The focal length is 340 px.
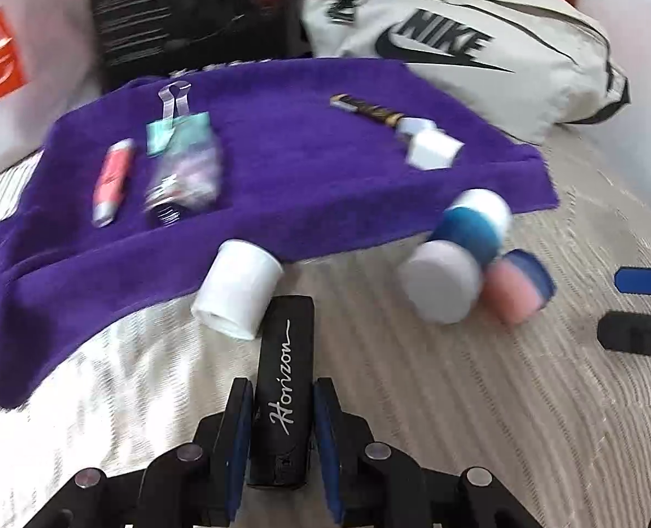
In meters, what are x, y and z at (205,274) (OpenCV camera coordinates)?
(-0.055, 0.004, 0.147)

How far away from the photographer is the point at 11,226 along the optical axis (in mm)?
119

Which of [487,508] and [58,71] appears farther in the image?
[58,71]

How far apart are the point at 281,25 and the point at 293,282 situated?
31.4 centimetres

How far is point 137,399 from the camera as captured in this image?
0.116 metres

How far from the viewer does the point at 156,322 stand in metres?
0.140

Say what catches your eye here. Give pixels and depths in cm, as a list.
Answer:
- dark bar [369, 109]: 26.8 cm
- Nike bag [451, 38]: 27.3 cm
- pink tube [114, 180]: 18.0 cm
- white cylinder [238, 288]: 12.6 cm
- slim case [286, 377]: 11.5 cm
- purple towel [286, 169]: 21.2 cm

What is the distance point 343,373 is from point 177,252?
3.40 inches

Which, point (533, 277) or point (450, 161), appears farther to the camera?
point (450, 161)

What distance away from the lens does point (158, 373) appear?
0.408 feet

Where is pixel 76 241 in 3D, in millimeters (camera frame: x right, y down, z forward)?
(-141, -17, 155)

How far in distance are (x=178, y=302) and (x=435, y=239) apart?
0.125m

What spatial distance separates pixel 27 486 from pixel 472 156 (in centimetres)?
35.7

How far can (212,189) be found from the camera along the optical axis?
0.173 m

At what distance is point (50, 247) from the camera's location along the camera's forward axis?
0.134 metres

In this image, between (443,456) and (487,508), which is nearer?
(487,508)

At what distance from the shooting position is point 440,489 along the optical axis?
6.5cm

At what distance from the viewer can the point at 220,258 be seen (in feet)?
0.435
